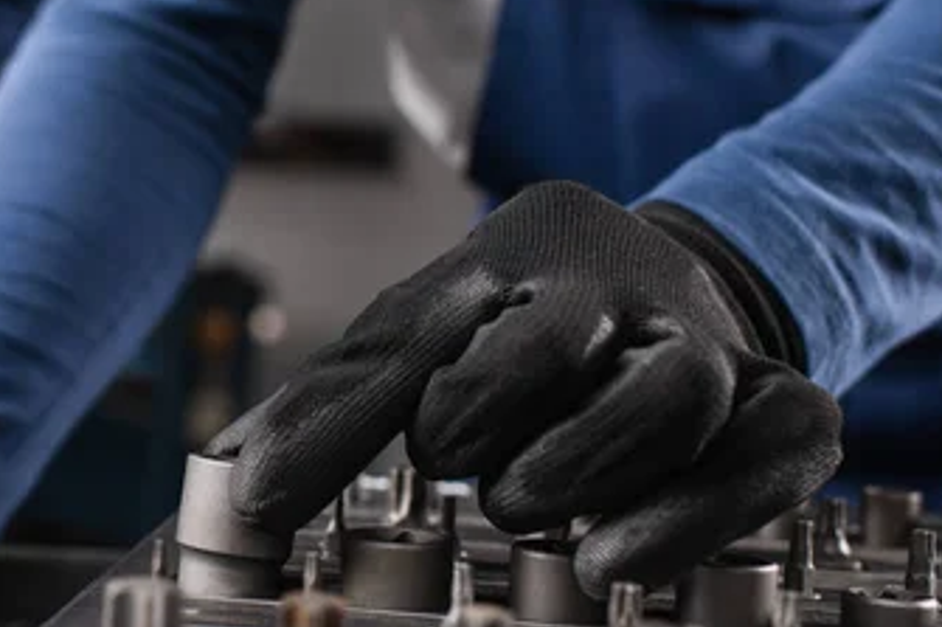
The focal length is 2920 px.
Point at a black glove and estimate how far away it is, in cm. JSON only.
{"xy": [560, 392], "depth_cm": 72.2}
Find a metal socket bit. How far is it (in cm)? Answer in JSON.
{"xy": [223, 538], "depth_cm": 73.8}
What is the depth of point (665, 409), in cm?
70.6
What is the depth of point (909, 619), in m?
0.694
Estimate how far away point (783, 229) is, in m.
0.835
